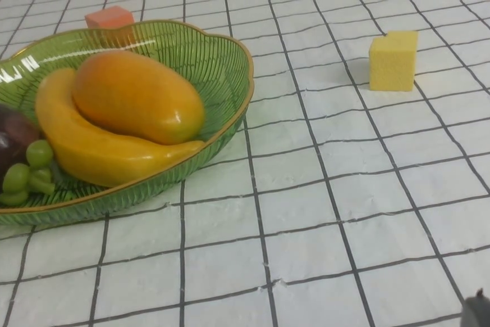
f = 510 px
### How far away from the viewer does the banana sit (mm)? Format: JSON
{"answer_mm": 329}

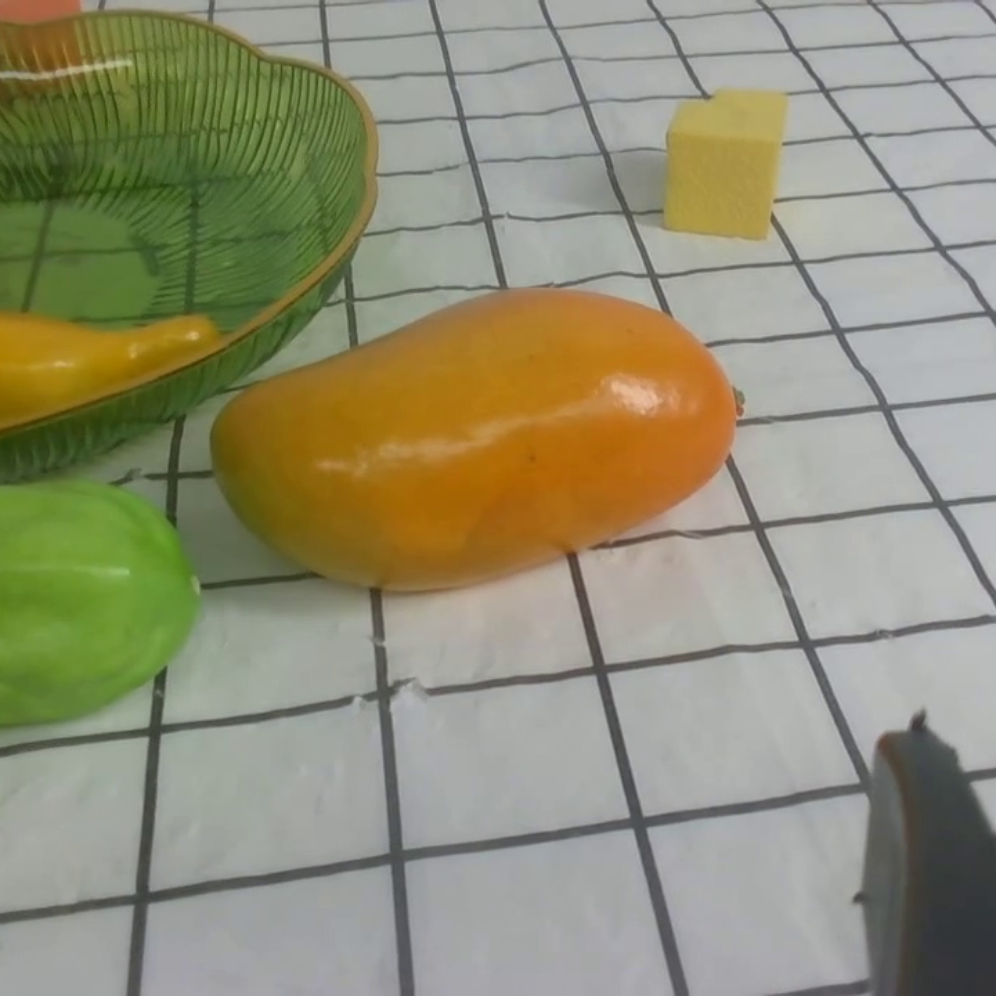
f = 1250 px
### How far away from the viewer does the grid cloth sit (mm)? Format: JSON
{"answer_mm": 254}

